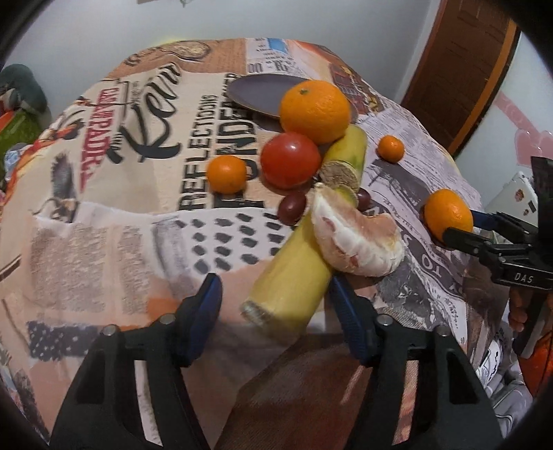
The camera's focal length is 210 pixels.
Input: To crop away whatever lies beyond the big orange at x=446, y=210, on the side opposite the red tomato at x=290, y=158, which edge of the image would you trim, left or right?
(A) left (B) right
Output: B
Input: From the camera's view, does putting your hand on the right side of the peeled pomelo wedge and pushing move the peeled pomelo wedge toward the big orange at x=446, y=210?
(A) yes (B) no
Output: B
Input: To get the red tomato at x=290, y=158 sharp after focusing on the peeled pomelo wedge, would the focus have to move closer in?
(A) yes (B) no
Output: B
Input: Compared with the peeled pomelo wedge, does the red tomato at x=290, y=158 have more room between it and the photo's bottom edge?
(A) no (B) yes
Output: B
